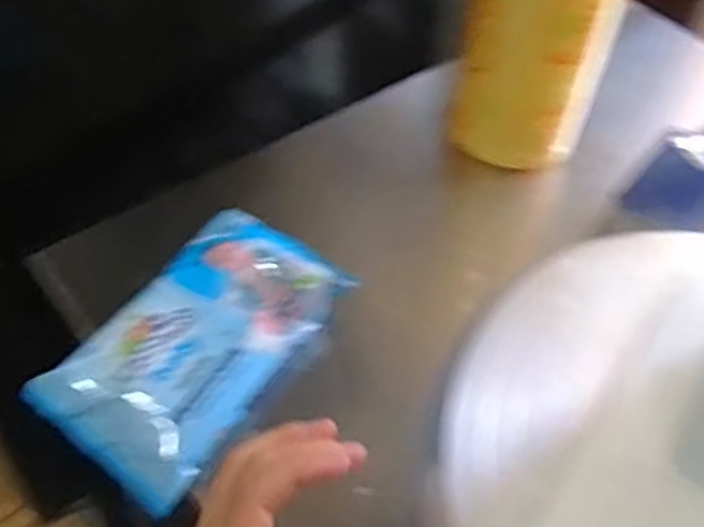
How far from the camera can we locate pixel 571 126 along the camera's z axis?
24.01 inches

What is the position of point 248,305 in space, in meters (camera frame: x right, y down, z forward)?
(-0.063, 0.024, 0.484)

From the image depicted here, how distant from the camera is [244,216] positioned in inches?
21.17

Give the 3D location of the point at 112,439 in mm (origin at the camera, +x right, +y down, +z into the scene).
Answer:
(-131, 95, 440)

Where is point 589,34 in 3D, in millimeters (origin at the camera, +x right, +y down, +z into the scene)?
(180, -173, 549)

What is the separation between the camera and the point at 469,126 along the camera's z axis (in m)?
0.632

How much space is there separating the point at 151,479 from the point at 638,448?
262 mm

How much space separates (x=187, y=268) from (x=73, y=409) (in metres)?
0.105

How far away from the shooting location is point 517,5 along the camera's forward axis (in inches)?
20.83

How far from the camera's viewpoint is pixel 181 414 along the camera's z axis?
1.459 feet

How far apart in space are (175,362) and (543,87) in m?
0.328

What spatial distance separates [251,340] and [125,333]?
0.075 metres

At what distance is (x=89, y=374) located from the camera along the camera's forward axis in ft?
1.491

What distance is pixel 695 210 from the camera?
0.525 meters

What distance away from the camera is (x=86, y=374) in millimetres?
455

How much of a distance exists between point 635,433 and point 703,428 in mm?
27

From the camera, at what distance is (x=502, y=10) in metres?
0.539
